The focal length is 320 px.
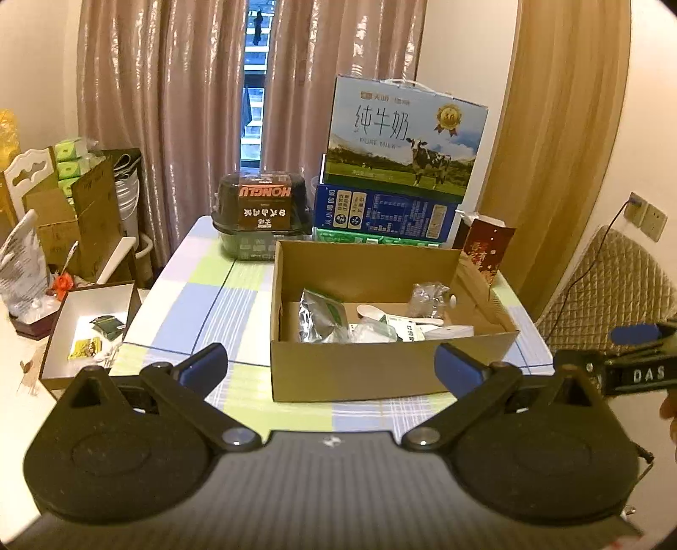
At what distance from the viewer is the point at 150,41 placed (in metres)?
1.044

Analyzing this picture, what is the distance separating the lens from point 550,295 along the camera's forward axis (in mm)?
1029

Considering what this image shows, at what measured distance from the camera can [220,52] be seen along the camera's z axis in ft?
3.856

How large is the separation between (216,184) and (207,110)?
410 mm

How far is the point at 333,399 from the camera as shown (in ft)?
1.351

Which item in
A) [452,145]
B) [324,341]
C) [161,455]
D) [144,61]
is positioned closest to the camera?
[161,455]

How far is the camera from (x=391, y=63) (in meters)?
1.295

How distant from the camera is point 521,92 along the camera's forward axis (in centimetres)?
62.1

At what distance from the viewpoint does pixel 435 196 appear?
576mm

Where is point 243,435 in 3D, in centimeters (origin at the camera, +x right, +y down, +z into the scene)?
(-1.9, 3.6, 6.0)

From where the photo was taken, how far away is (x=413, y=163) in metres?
0.537

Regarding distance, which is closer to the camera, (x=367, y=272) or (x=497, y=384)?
(x=497, y=384)

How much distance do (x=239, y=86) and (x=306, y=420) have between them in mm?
1441

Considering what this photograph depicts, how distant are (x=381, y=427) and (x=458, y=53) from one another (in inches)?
44.64

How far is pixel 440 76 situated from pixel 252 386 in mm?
1217

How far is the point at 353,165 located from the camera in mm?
545

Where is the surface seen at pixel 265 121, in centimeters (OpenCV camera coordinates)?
(-32.3, -72.0, 139.9)

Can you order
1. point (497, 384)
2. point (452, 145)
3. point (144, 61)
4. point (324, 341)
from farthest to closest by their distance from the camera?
1. point (144, 61)
2. point (452, 145)
3. point (324, 341)
4. point (497, 384)

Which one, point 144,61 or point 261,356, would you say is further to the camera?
point 144,61

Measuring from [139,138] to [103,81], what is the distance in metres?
0.480

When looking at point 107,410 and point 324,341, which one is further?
point 324,341

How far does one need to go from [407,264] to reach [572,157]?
2.344 feet

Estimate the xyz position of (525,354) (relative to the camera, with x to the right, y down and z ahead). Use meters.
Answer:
(0.380, 0.168, 0.518)
